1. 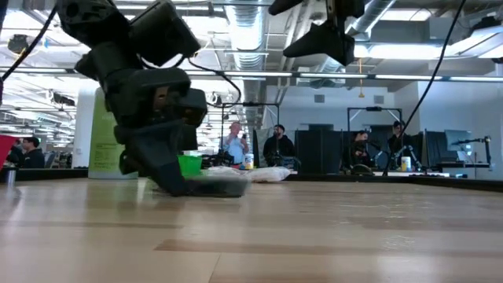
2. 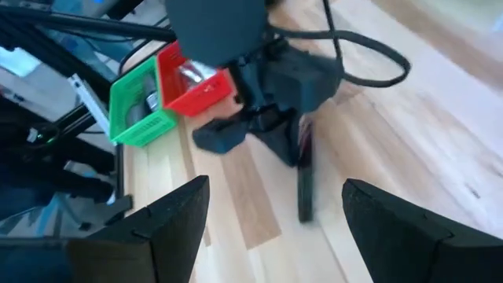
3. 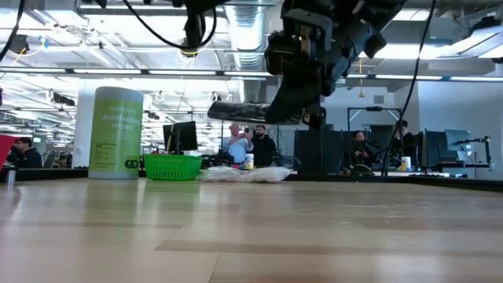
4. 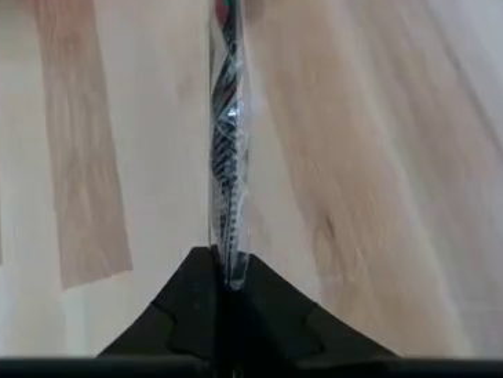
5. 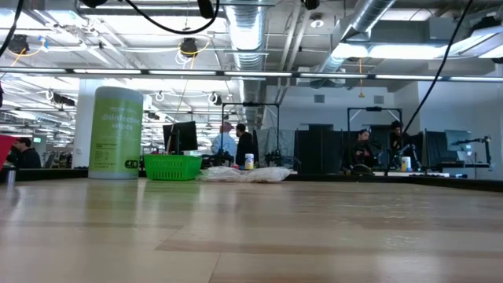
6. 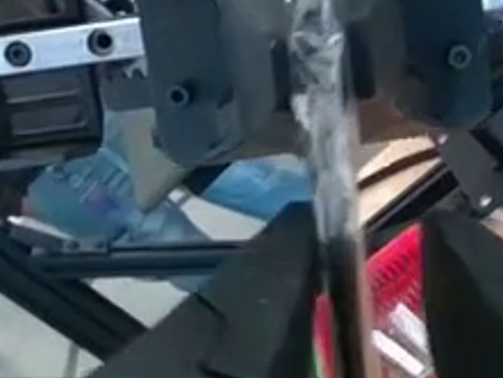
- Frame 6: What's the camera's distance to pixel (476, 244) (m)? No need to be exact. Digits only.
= 0.09
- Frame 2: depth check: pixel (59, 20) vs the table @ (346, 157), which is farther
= pixel (59, 20)
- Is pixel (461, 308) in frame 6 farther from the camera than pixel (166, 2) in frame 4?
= No
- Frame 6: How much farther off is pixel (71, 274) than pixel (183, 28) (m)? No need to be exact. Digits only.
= 0.44
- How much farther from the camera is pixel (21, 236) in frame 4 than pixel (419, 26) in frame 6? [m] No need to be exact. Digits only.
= 0.09
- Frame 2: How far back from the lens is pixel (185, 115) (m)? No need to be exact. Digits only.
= 0.45
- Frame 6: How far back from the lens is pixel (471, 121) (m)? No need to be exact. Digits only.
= 0.16
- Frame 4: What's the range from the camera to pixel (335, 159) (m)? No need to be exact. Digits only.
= 0.20
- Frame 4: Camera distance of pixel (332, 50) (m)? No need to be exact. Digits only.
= 0.21
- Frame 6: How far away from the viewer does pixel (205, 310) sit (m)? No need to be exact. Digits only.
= 0.07
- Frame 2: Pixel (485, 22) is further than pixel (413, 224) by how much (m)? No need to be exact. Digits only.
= 0.23
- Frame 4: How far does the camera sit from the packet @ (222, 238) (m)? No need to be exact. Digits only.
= 0.10
